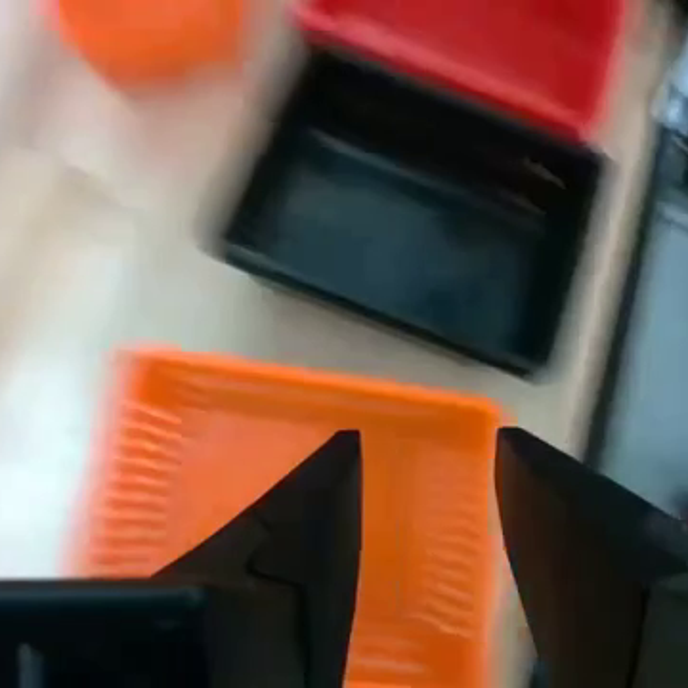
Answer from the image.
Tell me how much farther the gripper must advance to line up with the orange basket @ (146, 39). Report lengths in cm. roughly 28.5 cm
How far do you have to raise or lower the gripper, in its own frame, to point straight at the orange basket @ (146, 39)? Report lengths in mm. up: 102 mm
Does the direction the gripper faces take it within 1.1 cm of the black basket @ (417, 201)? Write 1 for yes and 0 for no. 0
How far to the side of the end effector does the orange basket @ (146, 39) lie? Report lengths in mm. left: 137 mm
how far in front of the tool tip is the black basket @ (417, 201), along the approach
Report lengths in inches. roughly 10.4 in
